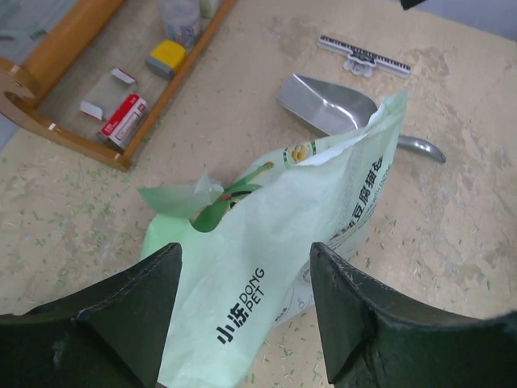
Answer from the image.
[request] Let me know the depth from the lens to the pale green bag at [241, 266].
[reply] 209 millimeters.
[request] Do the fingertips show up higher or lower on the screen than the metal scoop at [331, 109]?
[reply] Lower.
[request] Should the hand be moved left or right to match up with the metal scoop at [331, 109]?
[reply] Right.
